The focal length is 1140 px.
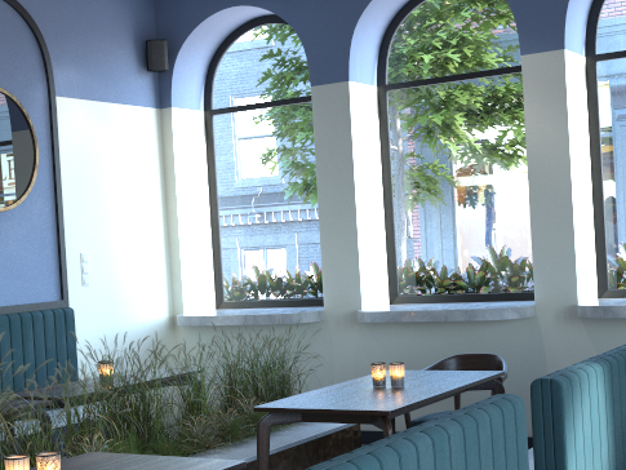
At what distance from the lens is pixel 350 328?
28.0ft

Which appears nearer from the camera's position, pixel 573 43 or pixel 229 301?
pixel 573 43

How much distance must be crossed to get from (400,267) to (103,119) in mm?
2542

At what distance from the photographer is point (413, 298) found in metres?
8.80

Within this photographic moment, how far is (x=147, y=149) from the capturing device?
30.0 feet

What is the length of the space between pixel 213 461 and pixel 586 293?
14.9 ft

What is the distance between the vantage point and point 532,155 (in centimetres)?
784

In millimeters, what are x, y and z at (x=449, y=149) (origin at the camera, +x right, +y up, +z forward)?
(1013, 637, 8660)

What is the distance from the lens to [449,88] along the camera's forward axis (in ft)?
28.4

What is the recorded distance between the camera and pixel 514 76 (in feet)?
27.6

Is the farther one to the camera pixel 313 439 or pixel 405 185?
pixel 405 185

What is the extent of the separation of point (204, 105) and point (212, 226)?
1029 millimetres

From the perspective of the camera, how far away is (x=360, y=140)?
28.3ft

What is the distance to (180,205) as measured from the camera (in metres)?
9.30

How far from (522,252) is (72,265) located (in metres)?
3.26

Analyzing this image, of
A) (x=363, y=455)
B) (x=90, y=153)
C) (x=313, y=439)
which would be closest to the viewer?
(x=363, y=455)

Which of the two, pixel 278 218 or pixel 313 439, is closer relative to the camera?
pixel 313 439

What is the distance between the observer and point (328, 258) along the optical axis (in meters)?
8.61

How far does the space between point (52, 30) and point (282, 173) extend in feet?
7.28

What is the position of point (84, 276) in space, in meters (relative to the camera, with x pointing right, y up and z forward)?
(-1.69, -0.31, 8.36)

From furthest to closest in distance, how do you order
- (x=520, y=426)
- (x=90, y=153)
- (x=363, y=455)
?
(x=90, y=153) → (x=520, y=426) → (x=363, y=455)

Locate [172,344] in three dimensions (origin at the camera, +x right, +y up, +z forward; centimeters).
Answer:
(-115, -89, 927)

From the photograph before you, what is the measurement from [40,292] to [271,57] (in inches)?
111
